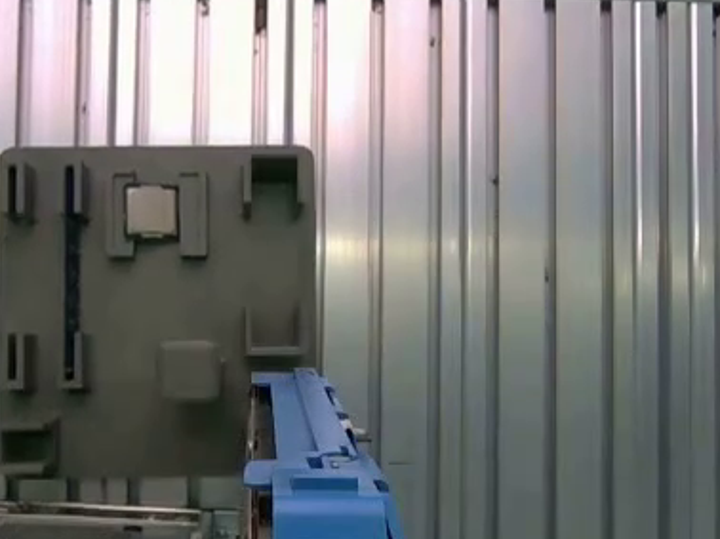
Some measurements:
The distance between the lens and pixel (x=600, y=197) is 21.8 inches.
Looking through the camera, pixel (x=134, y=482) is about 18.7 inches away.
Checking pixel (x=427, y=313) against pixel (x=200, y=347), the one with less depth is pixel (x=200, y=347).
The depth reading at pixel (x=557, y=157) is 21.7 inches.
